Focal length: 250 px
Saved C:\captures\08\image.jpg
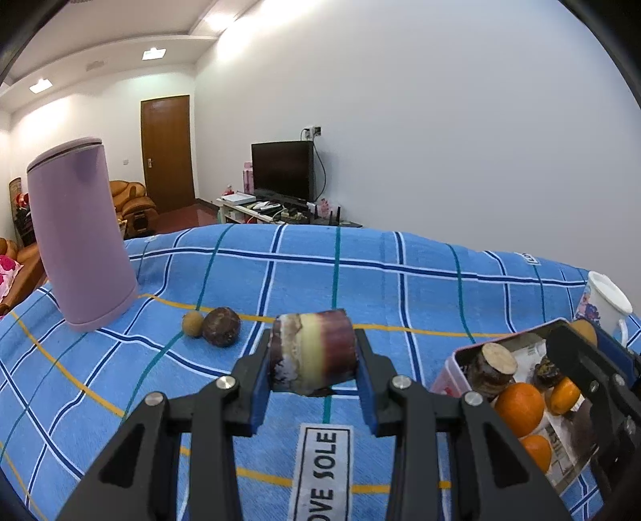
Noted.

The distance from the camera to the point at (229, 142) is 255.5 cm.
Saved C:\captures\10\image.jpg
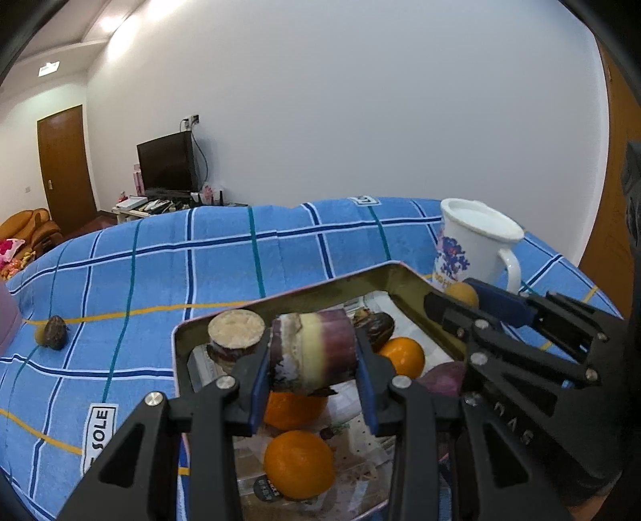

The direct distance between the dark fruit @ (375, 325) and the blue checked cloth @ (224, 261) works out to 17.8 cm.
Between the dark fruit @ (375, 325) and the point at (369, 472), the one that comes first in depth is the point at (369, 472).
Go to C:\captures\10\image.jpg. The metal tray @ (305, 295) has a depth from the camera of 19.1 cm.
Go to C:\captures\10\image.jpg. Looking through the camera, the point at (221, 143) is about 134.8 cm away.
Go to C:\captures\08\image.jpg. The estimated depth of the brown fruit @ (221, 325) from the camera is 21.5 cm.
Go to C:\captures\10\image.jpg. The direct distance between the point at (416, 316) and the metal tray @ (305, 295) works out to 10.9 cm.
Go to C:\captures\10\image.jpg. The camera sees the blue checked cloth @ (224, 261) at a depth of 26.0 cm.
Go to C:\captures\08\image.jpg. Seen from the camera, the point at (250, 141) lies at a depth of 222.2 cm.
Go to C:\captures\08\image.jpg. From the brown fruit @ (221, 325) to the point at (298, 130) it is 190.7 cm.
